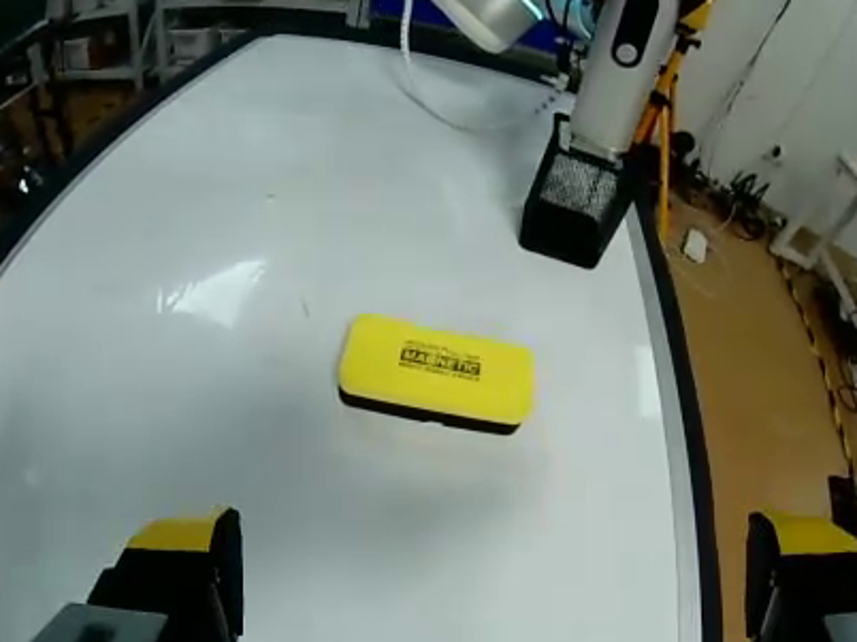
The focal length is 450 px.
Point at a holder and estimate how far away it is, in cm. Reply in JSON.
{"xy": [574, 203], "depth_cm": 34.2}
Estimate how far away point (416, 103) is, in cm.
50.3
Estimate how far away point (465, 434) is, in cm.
25.6
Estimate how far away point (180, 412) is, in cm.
21.0
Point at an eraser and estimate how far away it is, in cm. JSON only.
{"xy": [435, 370], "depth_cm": 25.4}
